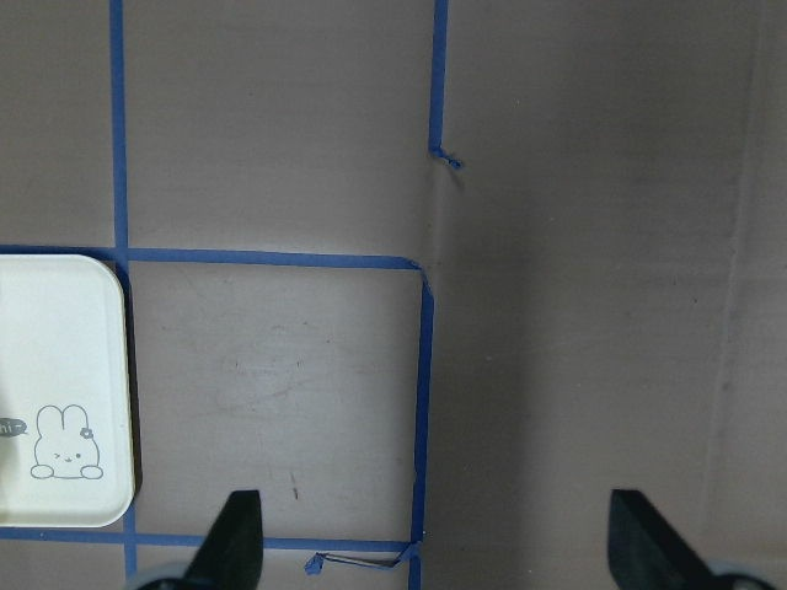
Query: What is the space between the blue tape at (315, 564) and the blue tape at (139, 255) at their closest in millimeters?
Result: 233 millimetres
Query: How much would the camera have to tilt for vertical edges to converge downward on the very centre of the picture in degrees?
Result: 8 degrees
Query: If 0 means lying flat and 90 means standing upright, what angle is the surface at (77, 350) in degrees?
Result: 1 degree
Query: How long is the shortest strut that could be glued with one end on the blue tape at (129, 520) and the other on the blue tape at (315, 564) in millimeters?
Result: 142 millimetres
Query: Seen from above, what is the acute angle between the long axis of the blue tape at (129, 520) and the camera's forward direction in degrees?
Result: 4 degrees
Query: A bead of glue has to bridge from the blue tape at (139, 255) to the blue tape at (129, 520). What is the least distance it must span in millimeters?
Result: 205 millimetres
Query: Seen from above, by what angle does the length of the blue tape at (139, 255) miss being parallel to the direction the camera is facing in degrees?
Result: 88 degrees
